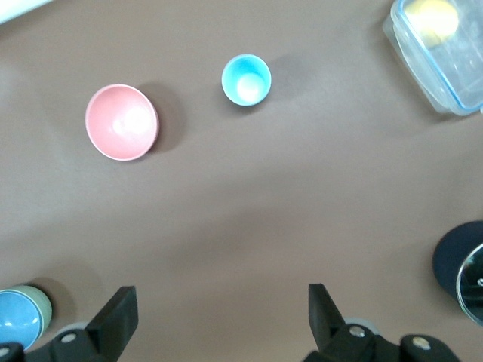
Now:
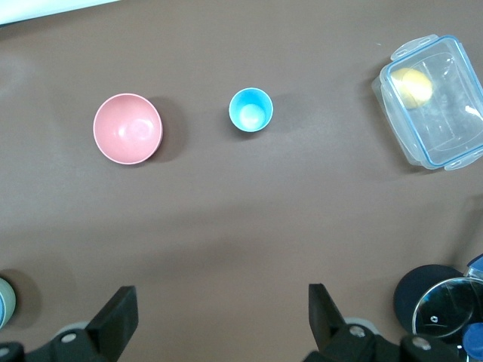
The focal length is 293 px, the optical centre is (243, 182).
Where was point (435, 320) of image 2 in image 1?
[482, 283]
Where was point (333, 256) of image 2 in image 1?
[360, 226]
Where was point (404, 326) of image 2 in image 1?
[448, 290]
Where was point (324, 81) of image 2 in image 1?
[326, 33]
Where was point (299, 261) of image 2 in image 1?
[324, 235]
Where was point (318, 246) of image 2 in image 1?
[342, 217]
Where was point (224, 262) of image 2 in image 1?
[244, 246]
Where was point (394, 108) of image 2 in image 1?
[412, 50]
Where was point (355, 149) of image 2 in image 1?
[371, 105]
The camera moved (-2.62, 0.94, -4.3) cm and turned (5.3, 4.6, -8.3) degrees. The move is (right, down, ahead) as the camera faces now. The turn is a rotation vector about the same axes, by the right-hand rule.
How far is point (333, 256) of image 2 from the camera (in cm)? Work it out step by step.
In image 1: (360, 226)
Lens distortion: small
With the camera's turn undone = (360, 226) rotated by (-5.3, -4.6, 8.3) degrees = (326, 267)
Parallax in y = 267 − 256 = 11 px
Pixels from centre = 267 − 182 = 85 px
Depth = (focal length × move down − pixels from centre × move ahead) ÷ parallax = (293 × 0.94 − 85 × (-4.3)) ÷ 11 = (275.42 − (-365.5)) ÷ 11 = 640.92 ÷ 11 = 58.3 cm
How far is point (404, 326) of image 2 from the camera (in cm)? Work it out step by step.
In image 1: (448, 290)
Lens distortion: small
With the camera's turn undone = (448, 290) rotated by (-5.3, -4.6, 8.3) degrees = (403, 343)
Parallax in y = 343 − 326 = 17 px
Pixels from centre = 343 − 182 = 161 px
Depth = (focal length × move down − pixels from centre × move ahead) ÷ parallax = (293 × 0.94 − 161 × (-4.3)) ÷ 17 = (275.42 − (-692.3)) ÷ 17 = 967.72 ÷ 17 = 56.9 cm
